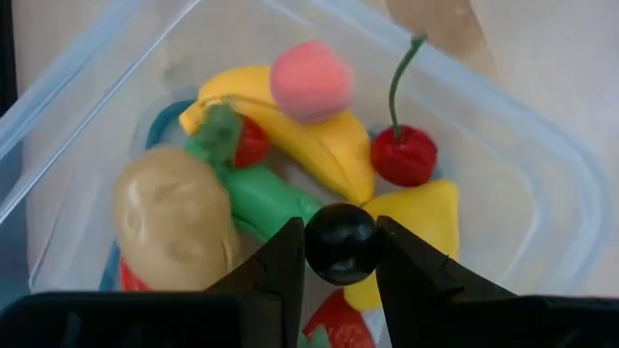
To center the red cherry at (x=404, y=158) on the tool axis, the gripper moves 2.5 cm to the right and 2.1 cm up.
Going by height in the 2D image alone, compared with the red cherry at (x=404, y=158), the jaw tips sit lower.
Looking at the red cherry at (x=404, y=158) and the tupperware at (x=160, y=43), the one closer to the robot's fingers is the red cherry.
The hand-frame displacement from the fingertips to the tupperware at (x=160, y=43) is 10.6 cm to the left, 6.7 cm up and 11.3 cm forward.
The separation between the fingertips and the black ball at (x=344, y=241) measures 2.0 cm.
